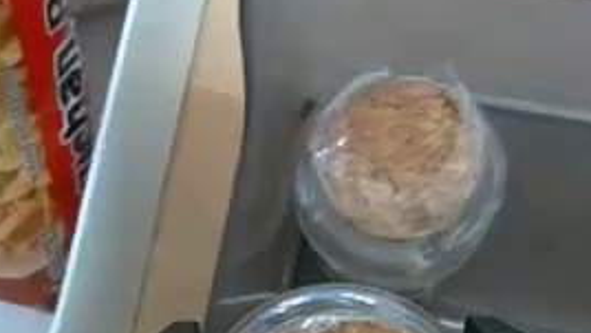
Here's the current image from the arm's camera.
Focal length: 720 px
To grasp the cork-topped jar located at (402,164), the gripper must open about 0.037 meters.
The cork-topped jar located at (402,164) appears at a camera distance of 0.126 meters.
